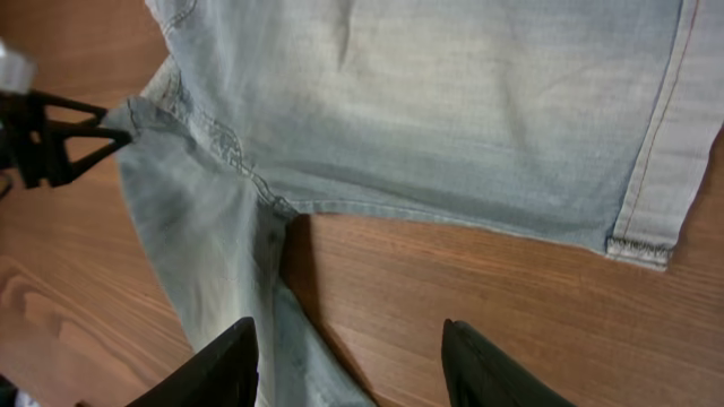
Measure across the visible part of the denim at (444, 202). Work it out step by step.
True size ≈ 55.7 cm
Edge pixels: (128, 202), (690, 202)
Apparent size = 690 - 128 = 562 px
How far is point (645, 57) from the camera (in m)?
0.232
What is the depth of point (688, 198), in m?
0.225
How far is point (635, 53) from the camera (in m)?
0.234
